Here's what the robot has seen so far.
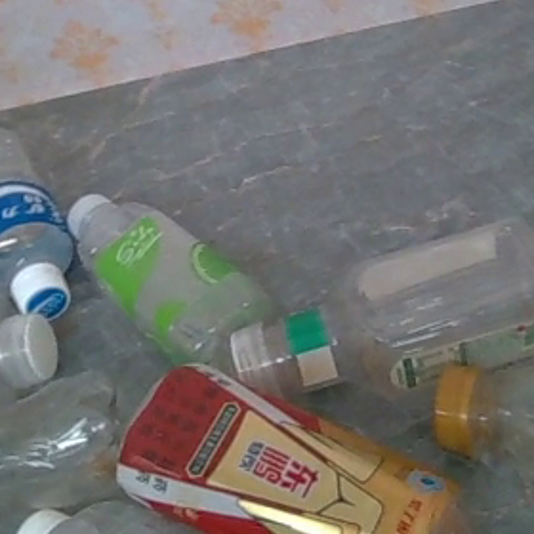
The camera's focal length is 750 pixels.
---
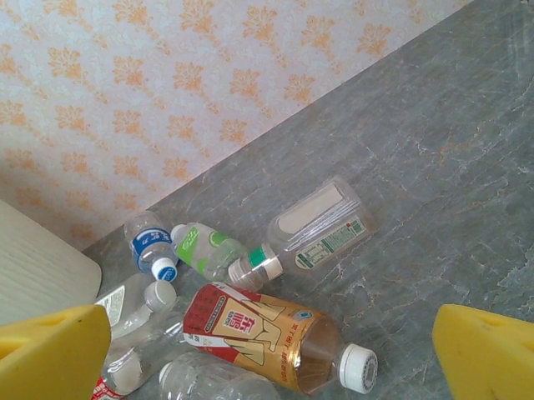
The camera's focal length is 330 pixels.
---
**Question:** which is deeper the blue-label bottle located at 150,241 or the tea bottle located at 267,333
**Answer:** the blue-label bottle

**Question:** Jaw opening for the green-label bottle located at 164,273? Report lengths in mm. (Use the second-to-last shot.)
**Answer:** 55 millimeters

